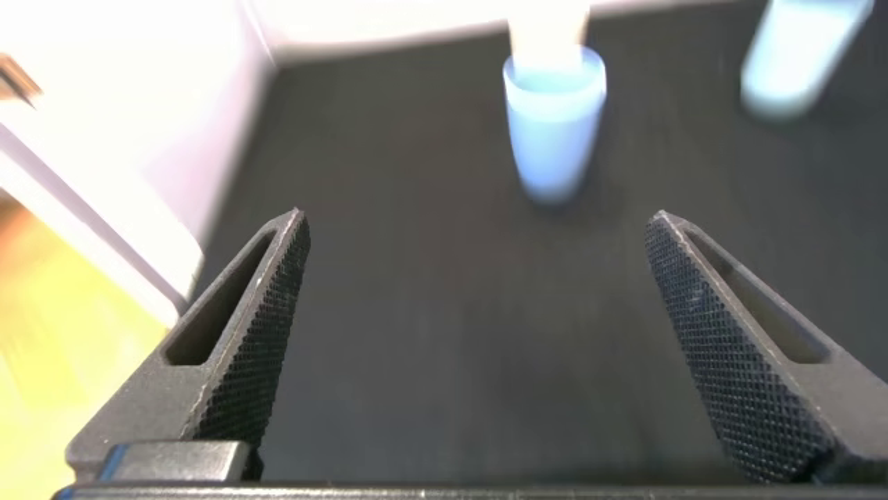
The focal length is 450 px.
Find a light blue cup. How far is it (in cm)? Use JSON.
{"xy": [565, 125], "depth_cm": 33.4}
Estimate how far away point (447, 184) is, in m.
0.443
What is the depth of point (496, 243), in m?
0.383
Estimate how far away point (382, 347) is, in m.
0.334
